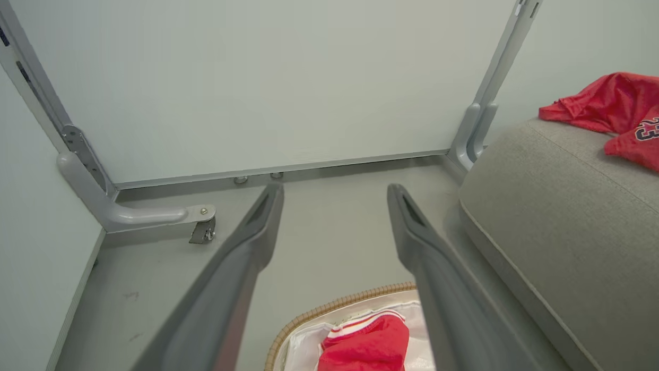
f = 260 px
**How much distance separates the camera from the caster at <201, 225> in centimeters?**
roughly 56.7 centimetres

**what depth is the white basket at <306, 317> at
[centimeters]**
roughly 35.5 centimetres

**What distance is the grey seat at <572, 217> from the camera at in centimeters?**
roughly 38.0 centimetres

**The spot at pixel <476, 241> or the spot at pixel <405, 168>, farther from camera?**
the spot at pixel <405, 168>

